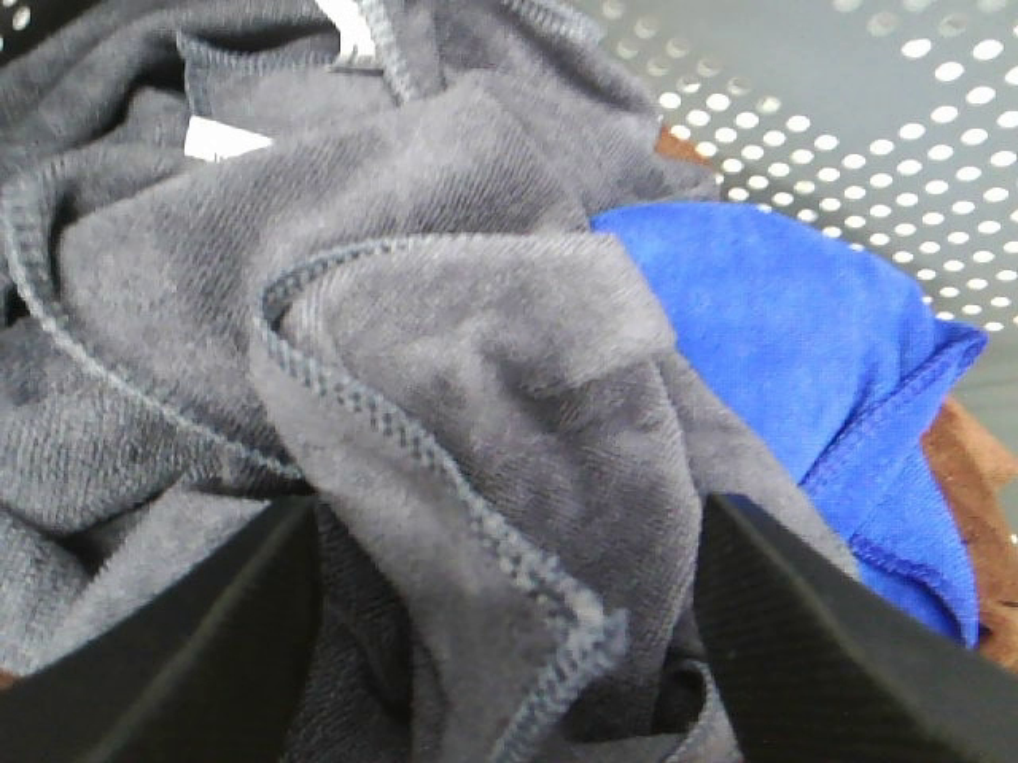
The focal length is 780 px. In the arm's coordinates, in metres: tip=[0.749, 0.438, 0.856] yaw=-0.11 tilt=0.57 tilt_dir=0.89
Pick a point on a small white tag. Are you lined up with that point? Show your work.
Small white tag: at (213, 142)
Spot straight below the gripper: (505, 552)
Gap right in the picture ≈ -0.045 m
Gap up in the picture ≈ 0.082 m
Picture right, in the arm's axes = (cos(yaw), sin(yaw)) = (cos(-0.11), sin(-0.11)) = (0.994, -0.110)
Picture up, in the arm's axes = (-sin(yaw), cos(yaw)) = (0.110, 0.994)
Move = gap right · picture right + gap up · picture up = -0.045 · (0.994, -0.110) + 0.082 · (0.110, 0.994) = (-0.036, 0.086) m
Target = tip + move = (0.749, 0.438) + (-0.036, 0.086) = (0.713, 0.524) m
Distance to move = √((-0.036)² + 0.086²) = 0.093 m
Lined up (within 0.02 m)? 0.093 ≥ 0.02, so no
